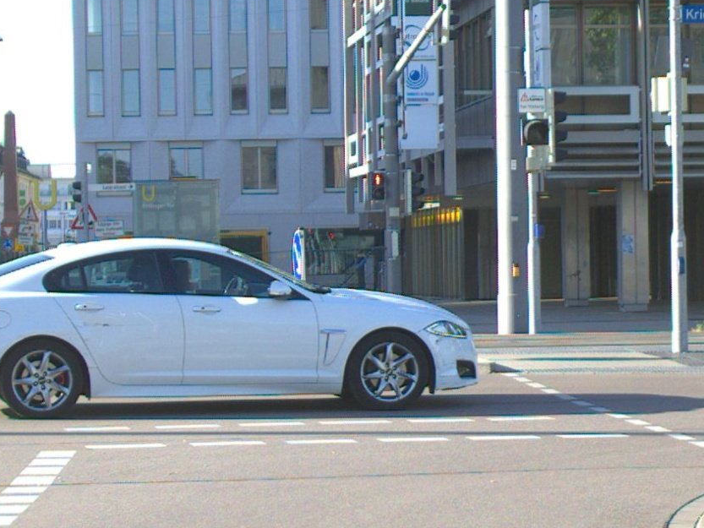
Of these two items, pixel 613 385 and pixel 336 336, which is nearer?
pixel 336 336

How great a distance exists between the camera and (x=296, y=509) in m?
15.8

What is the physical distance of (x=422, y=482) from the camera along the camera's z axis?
1774 centimetres

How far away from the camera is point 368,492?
17055 millimetres

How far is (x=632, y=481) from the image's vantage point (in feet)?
58.1

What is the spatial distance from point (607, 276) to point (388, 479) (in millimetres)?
56911

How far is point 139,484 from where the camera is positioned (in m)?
17.8

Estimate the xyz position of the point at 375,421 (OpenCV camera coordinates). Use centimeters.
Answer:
(19, 124, 2295)

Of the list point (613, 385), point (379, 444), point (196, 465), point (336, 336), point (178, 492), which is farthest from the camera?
point (613, 385)

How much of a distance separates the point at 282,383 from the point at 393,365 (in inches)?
37.1

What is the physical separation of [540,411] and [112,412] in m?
3.54

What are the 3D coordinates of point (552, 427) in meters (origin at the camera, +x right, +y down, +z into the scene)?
(1.55, 1.26, 22.37)

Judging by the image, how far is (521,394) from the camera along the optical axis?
84.3 feet

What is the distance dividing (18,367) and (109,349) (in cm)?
75

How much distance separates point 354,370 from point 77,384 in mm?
2298

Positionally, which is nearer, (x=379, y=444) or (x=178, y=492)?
(x=178, y=492)

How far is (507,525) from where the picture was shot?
1498 cm

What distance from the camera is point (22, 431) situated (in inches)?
871

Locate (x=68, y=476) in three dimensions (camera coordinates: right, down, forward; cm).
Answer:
(-178, 133, 1822)

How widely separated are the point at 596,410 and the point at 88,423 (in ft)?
13.9

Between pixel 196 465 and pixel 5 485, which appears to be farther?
pixel 196 465

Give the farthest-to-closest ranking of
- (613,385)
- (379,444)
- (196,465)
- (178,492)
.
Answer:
(613,385) → (379,444) → (196,465) → (178,492)

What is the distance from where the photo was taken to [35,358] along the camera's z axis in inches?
929
